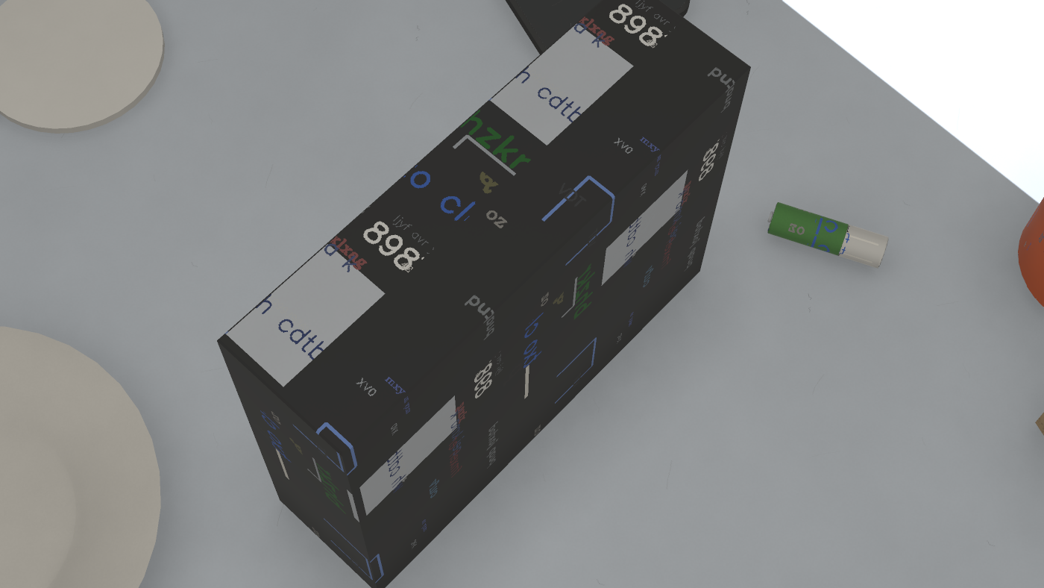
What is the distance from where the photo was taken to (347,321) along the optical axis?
0.482 m

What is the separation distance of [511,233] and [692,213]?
0.389 ft

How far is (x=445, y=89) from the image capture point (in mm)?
706

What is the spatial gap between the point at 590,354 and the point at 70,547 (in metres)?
0.218

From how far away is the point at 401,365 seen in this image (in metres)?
0.476

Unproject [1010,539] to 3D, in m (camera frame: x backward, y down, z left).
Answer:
(-0.613, 0.098, -0.195)

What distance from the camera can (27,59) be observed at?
70.6cm

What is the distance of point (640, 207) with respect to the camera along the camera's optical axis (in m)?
0.534

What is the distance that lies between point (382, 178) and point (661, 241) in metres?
0.155

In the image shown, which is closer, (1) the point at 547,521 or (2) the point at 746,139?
(1) the point at 547,521

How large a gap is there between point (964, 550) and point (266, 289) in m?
0.308

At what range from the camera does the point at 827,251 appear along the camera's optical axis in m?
0.664

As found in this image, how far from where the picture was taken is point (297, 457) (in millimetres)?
518

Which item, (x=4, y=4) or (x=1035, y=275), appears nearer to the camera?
(x=1035, y=275)

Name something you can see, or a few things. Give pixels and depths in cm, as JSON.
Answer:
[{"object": "box", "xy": [489, 283], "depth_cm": 48.9}]

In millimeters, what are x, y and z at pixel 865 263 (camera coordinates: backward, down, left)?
(-662, -13, -148)

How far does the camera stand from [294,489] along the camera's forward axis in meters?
0.570

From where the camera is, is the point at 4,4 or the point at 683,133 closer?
the point at 683,133
